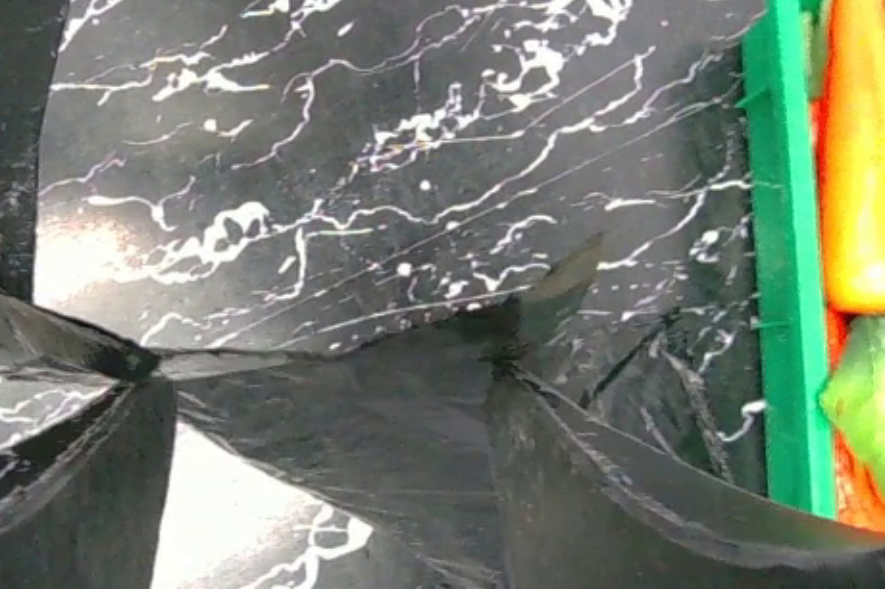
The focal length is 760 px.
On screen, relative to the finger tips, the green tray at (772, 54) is higher.
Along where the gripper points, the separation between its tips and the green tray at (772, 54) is 254mm.
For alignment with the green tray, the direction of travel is right.
